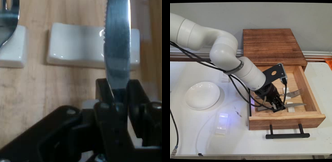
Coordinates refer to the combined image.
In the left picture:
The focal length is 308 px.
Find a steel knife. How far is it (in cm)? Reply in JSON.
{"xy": [118, 39], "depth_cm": 17.9}
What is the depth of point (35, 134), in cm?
11.9
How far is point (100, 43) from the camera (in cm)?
25.0
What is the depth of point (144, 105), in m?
0.144
